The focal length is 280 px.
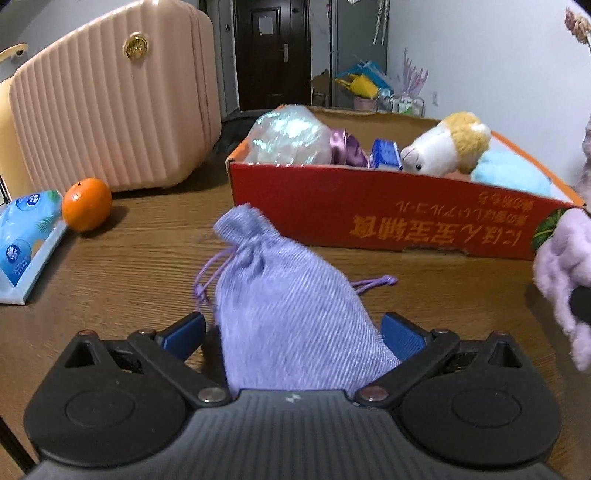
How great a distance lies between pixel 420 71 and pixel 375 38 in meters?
0.98

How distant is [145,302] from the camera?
0.18m

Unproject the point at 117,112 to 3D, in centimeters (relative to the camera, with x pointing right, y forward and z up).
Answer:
(-19.3, 23.0, 14.7)

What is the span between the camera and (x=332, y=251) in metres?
0.21

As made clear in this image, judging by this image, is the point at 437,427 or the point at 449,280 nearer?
the point at 437,427

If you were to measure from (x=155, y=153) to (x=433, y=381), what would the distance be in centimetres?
31.2

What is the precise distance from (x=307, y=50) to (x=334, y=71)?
1.87m

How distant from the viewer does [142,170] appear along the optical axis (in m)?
0.28

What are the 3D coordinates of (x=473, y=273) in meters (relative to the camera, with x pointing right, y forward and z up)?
(0.144, 0.189, -0.021)

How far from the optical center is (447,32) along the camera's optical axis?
101.1cm

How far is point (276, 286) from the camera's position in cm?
13.1

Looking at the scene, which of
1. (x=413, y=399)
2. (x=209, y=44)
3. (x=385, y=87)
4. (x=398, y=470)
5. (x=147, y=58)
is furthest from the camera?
(x=385, y=87)

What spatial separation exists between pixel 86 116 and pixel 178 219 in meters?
0.18

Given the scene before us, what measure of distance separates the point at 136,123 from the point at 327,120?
250 mm

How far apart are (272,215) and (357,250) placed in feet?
0.23

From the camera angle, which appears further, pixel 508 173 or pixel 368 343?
pixel 508 173

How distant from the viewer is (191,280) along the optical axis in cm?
19.3

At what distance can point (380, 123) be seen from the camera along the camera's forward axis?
34.9cm

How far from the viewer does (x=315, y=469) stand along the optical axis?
1.46 inches

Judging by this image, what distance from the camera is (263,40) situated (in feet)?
11.29

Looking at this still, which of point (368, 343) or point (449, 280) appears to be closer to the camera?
point (368, 343)

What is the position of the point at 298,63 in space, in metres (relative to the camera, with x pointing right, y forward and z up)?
(0.065, 3.699, 2.917)

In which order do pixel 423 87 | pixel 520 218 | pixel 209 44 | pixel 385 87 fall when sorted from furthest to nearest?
pixel 385 87 > pixel 423 87 > pixel 209 44 > pixel 520 218
